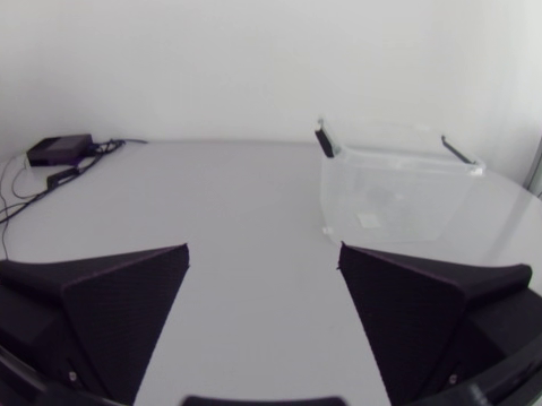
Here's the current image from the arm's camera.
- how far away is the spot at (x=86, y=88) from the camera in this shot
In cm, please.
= 59.3
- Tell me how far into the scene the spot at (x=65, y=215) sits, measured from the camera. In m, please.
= 0.422
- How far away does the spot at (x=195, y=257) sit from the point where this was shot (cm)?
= 38.4
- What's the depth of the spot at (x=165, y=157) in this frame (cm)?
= 64.3
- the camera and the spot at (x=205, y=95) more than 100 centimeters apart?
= no
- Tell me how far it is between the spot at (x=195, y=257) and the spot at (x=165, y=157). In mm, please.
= 370
